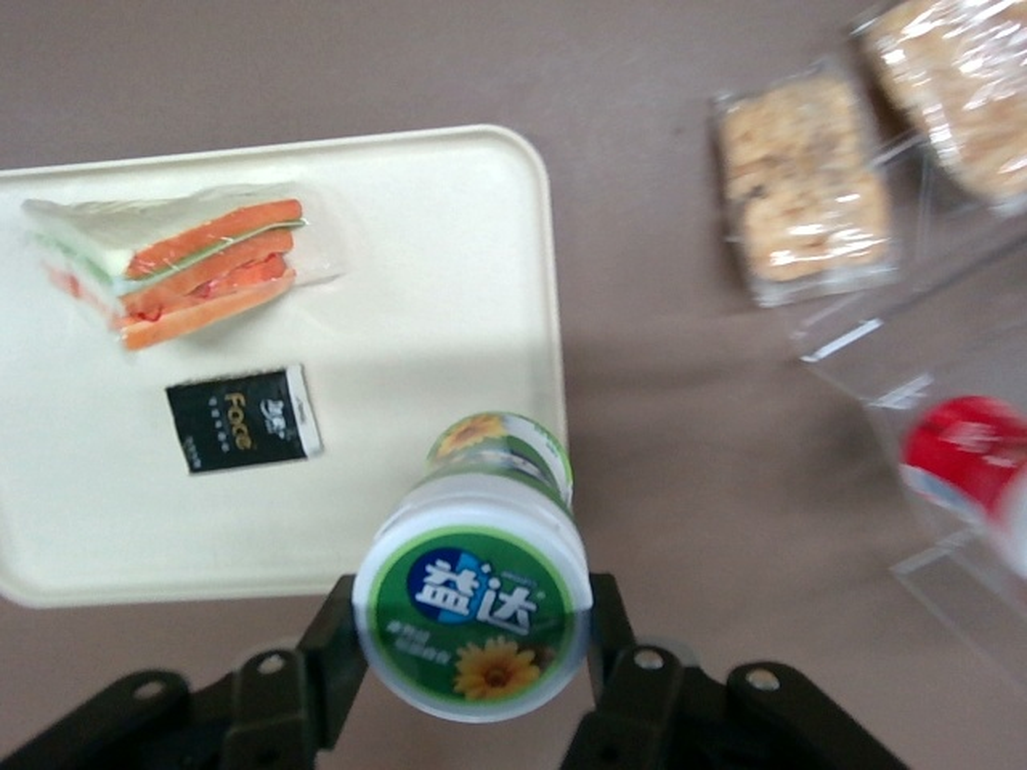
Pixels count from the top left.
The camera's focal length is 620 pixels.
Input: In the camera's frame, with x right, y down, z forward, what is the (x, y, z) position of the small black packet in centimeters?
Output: (-15.5, 2.0, 34.3)
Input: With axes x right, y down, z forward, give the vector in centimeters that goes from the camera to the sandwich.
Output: (-15.5, -5.1, 26.8)
